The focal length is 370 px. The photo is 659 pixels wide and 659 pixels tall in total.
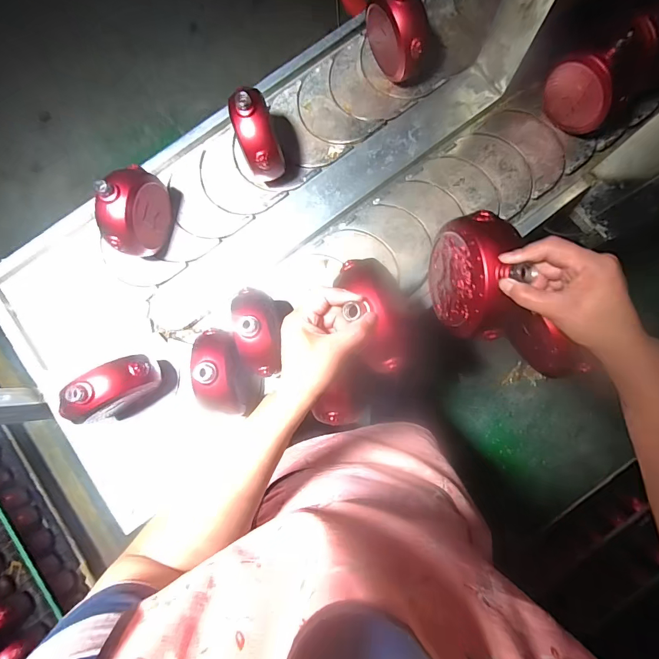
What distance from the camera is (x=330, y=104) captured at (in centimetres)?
70.6

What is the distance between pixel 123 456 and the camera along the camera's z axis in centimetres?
66.1

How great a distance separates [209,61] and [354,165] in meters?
1.27

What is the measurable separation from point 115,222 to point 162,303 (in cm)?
15.7

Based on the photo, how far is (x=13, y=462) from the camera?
118.0cm

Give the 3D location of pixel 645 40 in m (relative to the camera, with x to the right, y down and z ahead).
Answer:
(0.485, -0.444, 0.557)

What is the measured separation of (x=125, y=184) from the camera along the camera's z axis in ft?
1.88

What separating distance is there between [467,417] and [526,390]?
219mm

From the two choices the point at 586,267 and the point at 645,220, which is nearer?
the point at 586,267

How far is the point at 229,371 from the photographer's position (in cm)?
53.1

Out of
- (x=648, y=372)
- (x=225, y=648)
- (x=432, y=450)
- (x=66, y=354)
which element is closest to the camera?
(x=225, y=648)

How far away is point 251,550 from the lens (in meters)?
0.26

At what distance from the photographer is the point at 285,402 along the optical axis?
375 mm

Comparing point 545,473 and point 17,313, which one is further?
point 545,473

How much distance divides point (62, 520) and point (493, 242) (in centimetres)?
149.8

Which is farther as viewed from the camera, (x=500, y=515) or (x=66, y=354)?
(x=500, y=515)

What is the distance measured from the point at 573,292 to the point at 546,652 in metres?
0.25

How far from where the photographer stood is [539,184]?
2.134 ft

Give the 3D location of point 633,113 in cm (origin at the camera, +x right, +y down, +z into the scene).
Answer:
(52.7, -37.5, 63.1)

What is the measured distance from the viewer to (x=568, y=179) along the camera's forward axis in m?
0.66

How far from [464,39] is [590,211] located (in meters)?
0.41

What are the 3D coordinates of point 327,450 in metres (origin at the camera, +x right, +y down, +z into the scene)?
(-0.003, 0.195, 0.600)

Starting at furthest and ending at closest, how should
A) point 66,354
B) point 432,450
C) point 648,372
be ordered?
point 66,354
point 432,450
point 648,372
